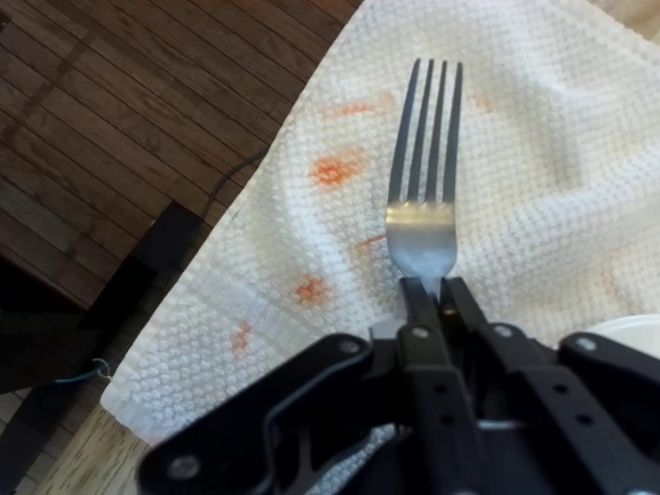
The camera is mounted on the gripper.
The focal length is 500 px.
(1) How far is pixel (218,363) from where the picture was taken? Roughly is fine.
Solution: The camera is 22 cm from pixel (218,363).
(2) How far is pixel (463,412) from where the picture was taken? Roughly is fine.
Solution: The camera is 9 cm from pixel (463,412).
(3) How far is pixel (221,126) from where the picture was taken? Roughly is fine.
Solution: The camera is 120 cm from pixel (221,126).
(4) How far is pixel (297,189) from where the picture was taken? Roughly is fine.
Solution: The camera is 23 cm from pixel (297,189).
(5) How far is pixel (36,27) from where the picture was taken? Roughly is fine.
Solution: The camera is 120 cm from pixel (36,27).
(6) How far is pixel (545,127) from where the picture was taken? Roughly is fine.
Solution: The camera is 23 cm from pixel (545,127).
